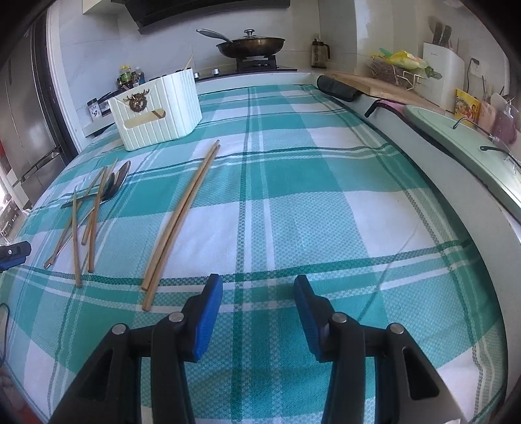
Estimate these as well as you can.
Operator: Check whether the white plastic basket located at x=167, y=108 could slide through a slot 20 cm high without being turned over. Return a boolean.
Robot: True
